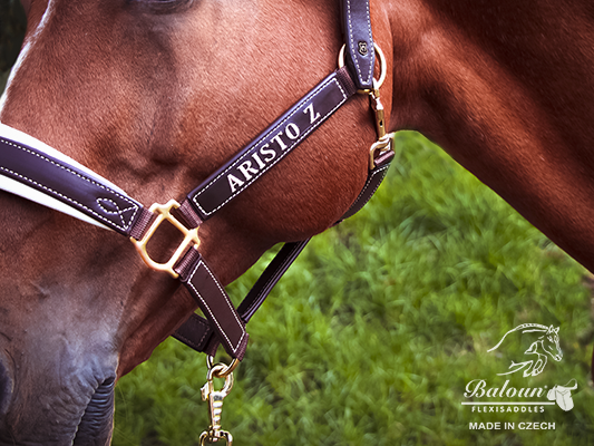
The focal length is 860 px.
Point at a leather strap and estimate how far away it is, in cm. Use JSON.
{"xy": [47, 178], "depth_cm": 68.3}
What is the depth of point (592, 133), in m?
0.786
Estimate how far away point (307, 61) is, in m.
0.742
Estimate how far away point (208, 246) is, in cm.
75.4
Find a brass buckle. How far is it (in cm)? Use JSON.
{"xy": [153, 229], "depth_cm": 70.6}
